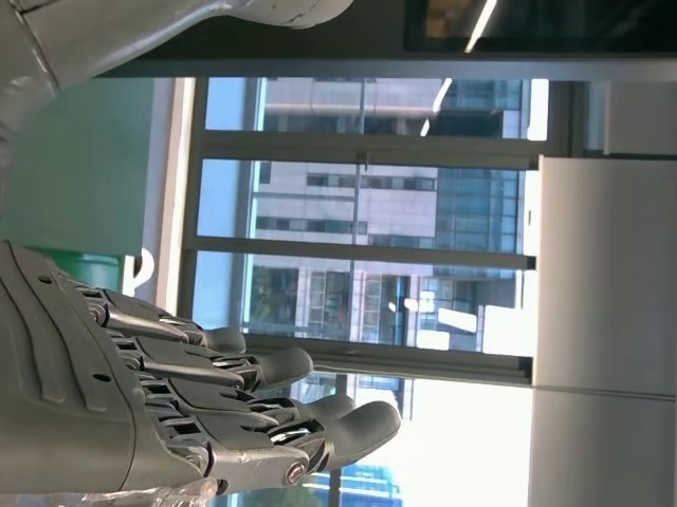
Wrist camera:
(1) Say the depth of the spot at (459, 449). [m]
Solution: The camera's distance to the spot at (459, 449) comes out to 2.26 m.
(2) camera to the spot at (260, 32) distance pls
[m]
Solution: Looking through the camera, the spot at (260, 32) is about 0.41 m away.
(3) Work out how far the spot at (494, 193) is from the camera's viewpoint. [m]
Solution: Relative to the camera, the spot at (494, 193) sits at a depth of 2.35 m.
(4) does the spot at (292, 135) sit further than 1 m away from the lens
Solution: Yep
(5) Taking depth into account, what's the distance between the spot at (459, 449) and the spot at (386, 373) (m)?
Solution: The spot at (459, 449) and the spot at (386, 373) sit about 0.50 m from each other.
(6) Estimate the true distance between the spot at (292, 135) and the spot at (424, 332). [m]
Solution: The spot at (424, 332) lies at a distance from the spot at (292, 135) of about 1.22 m.
